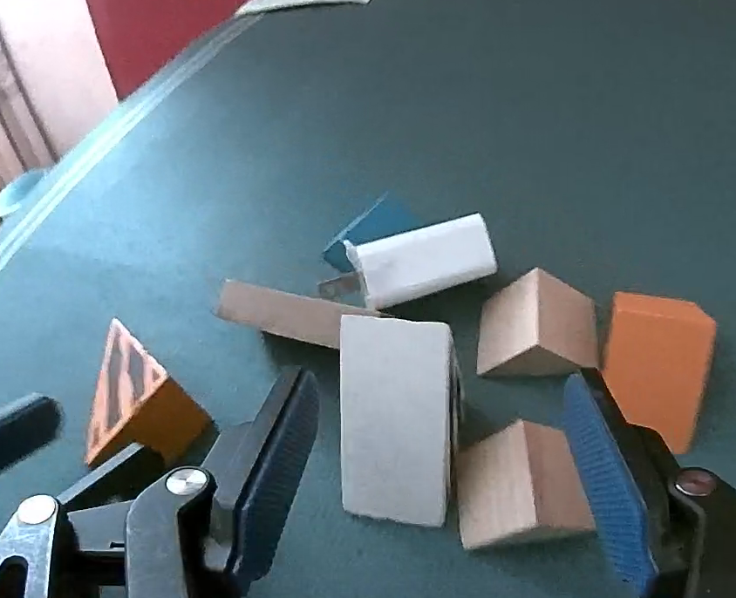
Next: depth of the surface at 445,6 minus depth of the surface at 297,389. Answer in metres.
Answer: 0.302
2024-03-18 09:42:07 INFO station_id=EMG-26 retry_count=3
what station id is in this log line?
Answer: EMG-26
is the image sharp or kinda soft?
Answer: It's a bit soft and grainy, though the block shapes are still easy to make out.
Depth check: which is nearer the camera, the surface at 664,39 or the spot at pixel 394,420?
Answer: spot at pixel 394,420
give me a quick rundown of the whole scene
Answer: A black gripper with blue ridged finger pads reaches over a dark green-blue surface. Small blocks in bare wood, orange and blue are scattered about, along with a pale grey-white block and a white plug-like item with metal prongs. A dark red area and a pale pinkish one show past the table edge at top left.
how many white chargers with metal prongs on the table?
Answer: Just one
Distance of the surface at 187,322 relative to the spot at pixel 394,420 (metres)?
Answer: 0.127
